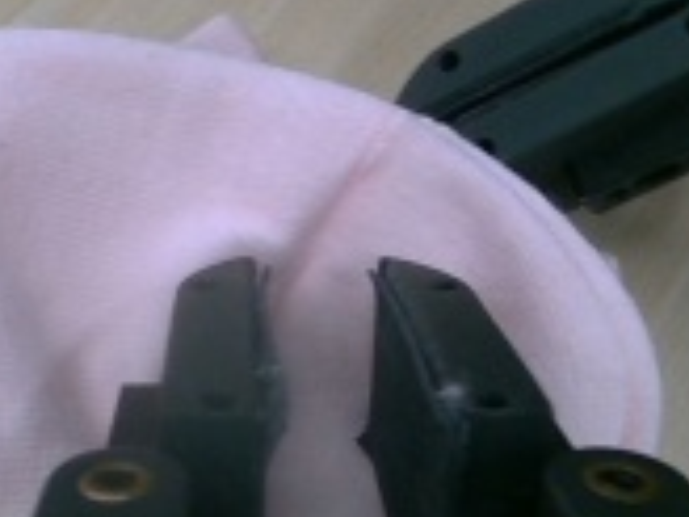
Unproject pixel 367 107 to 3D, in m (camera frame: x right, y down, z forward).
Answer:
(0.002, -0.015, 0.095)

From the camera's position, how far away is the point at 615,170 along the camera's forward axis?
11.6 centimetres

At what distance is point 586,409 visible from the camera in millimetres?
93

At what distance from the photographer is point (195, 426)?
0.224 feet

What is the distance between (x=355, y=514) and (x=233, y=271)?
0.089ft

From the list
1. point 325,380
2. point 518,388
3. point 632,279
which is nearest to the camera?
point 518,388

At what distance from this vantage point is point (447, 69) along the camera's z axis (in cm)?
12.1

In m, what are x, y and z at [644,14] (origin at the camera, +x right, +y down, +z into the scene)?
(0.034, -0.028, 0.110)

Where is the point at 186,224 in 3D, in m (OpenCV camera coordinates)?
(-0.016, -0.003, 0.091)

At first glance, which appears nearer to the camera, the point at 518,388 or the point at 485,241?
the point at 518,388

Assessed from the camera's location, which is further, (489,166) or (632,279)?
(632,279)

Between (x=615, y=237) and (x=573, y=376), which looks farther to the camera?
(x=615, y=237)

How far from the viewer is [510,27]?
117 millimetres

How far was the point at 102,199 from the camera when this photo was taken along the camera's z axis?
88mm

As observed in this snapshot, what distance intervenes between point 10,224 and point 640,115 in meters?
0.07

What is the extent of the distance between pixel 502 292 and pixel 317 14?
71 millimetres

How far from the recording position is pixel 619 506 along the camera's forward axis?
0.215 feet

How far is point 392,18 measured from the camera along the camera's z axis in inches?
5.96

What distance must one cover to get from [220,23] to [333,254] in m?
0.06

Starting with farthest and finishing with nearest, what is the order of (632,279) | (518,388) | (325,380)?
(632,279) → (325,380) → (518,388)

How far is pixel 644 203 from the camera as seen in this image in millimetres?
145

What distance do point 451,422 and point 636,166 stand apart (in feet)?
0.19
